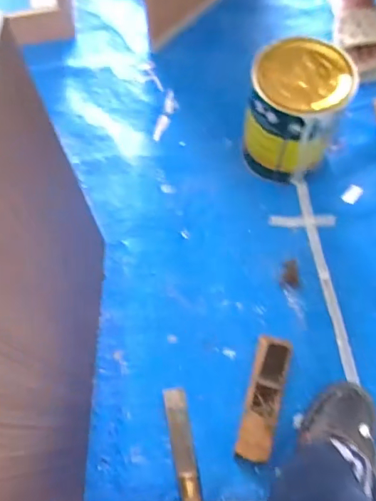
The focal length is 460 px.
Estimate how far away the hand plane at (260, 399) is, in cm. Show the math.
Opposite edges: (278, 338), (250, 462)
True span: about 19.7 cm
Span in pixels = sqrt((278 - 250)^2 + (462 - 338)^2) = 127 px
Distance = focal length * true span / span in pixels = 460 * 19.7 / 127 = 71.4 cm
